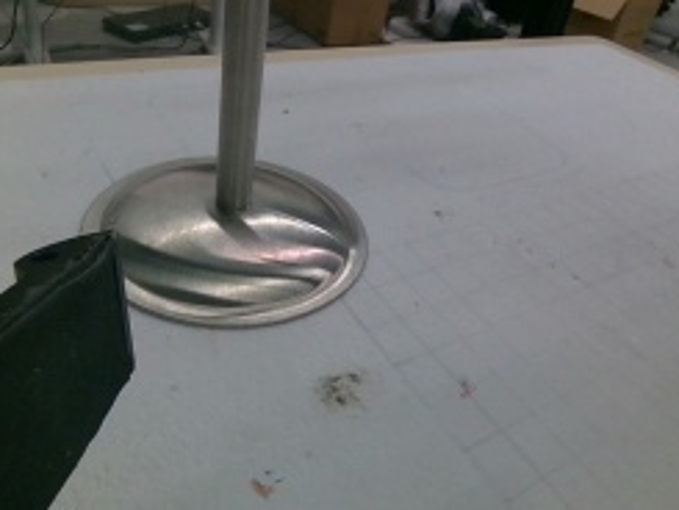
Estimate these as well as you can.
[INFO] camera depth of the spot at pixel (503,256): 349 millimetres.
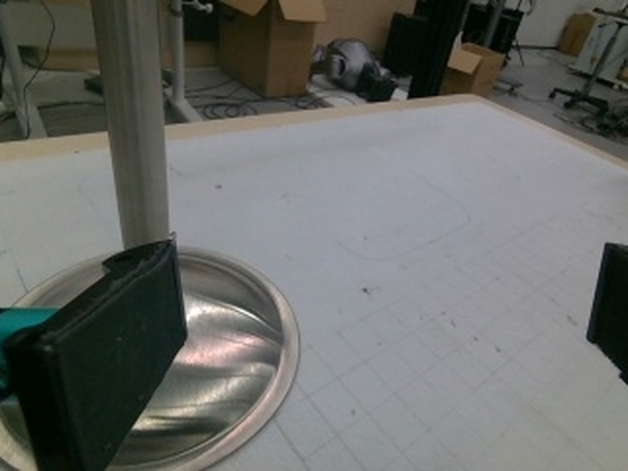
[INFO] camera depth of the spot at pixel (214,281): 265 millimetres.
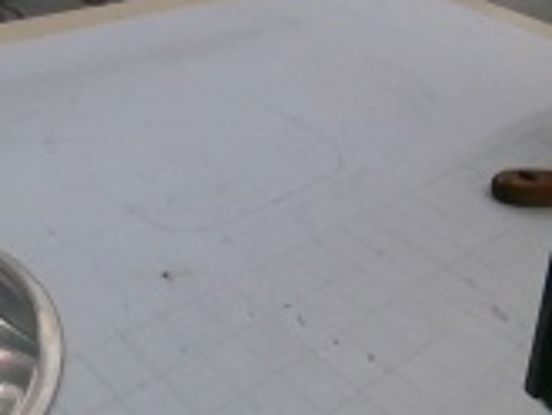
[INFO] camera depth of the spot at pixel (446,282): 358 millimetres.
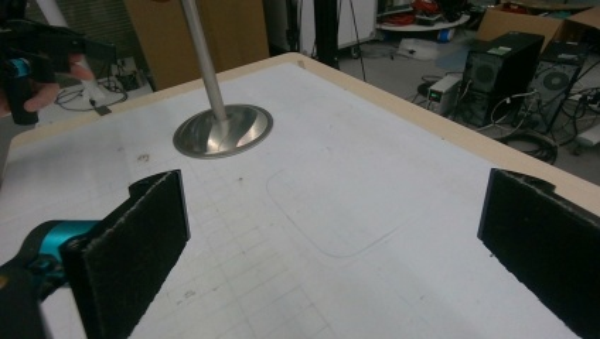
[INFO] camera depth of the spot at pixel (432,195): 318 millimetres.
